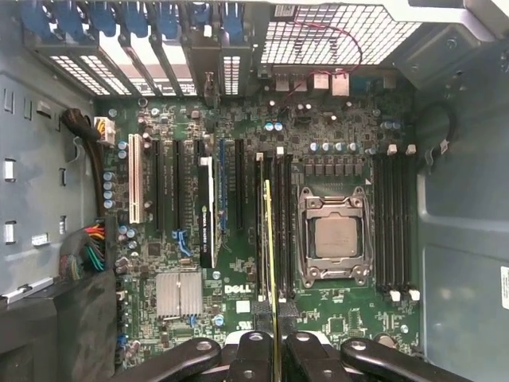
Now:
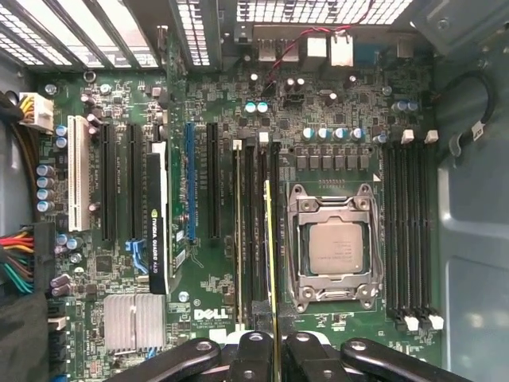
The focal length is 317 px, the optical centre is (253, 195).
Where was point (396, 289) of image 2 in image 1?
[383, 269]
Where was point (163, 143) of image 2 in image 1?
[210, 158]
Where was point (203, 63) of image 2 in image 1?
[233, 93]
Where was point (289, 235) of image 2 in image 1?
[299, 227]
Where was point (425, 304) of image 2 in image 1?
[406, 281]
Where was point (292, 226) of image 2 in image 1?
[301, 220]
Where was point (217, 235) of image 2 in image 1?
[243, 226]
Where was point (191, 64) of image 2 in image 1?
[223, 94]
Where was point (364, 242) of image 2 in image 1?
[358, 232]
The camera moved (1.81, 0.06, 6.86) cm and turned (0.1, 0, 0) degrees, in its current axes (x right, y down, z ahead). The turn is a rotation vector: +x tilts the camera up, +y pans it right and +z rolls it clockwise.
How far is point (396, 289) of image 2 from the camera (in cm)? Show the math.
In image 1: (383, 269)
Lens distortion: small
Without the rotation = (383, 269) rotated by (-0.1, 0, 0) degrees = (383, 270)
Parallax in y = 270 − 289 = -19 px
Pixels from centre = 270 − 195 = 75 px
Depth = (focal length × move down − pixels from centre × move ahead) / parallax = (317 × 0.06 − 75 × 6.86) / (-19) = (19.02 − 514.5) / (-19) = -495.48 / (-19) = 26.1 cm
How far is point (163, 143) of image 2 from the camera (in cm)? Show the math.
In image 1: (210, 158)
Lens distortion: small
Without the rotation = (210, 158) rotated by (-0.1, 0, 0) degrees = (210, 159)
Parallax in x = 210 − 163 = 47 px
Pixels from centre = 210 − 253 = -43 px
Depth = (focal length × move right − pixels from centre × move ahead) / parallax = (317 × 1.81 − (-43) × 6.86) / 47 = (573.77 − (-294.98)) / 47 = 868.75 / 47 = 18.5 cm
